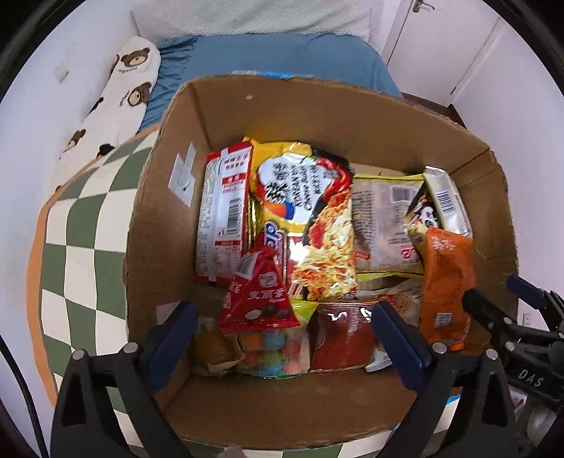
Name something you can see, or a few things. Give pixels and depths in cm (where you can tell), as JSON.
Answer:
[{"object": "open cardboard box", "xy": [169, 226], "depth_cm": 15.1}, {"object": "blue cover", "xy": [275, 56], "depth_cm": 79.3}, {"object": "red triangular packet", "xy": [257, 299], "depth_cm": 14.0}, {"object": "yellow-and-red noodle packet", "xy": [317, 226], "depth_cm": 18.2}, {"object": "bear-print pillow", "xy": [116, 102]}, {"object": "green-and-white checked cloth", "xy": [81, 247]}]

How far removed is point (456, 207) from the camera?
181 millimetres

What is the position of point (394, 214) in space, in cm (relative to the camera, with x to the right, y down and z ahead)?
(10.8, -2.1, 18.5)

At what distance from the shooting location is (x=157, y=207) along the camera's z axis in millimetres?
131

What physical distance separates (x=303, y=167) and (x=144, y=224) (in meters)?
0.148

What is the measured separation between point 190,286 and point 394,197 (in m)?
0.220

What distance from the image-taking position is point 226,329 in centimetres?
14.1

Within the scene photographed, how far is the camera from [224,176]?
201mm

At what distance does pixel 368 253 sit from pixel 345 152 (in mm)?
107

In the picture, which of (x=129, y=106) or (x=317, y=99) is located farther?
(x=129, y=106)

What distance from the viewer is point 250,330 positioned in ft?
0.480

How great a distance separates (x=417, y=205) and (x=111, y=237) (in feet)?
1.175

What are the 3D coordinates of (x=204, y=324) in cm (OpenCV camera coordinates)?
(-7.8, 8.9, 19.3)

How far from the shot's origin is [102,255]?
194 mm

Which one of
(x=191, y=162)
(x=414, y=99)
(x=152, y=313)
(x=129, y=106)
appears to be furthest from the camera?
(x=414, y=99)

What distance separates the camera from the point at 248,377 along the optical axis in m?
0.180

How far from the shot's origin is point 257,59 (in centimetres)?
78.5

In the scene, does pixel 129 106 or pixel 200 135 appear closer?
pixel 200 135
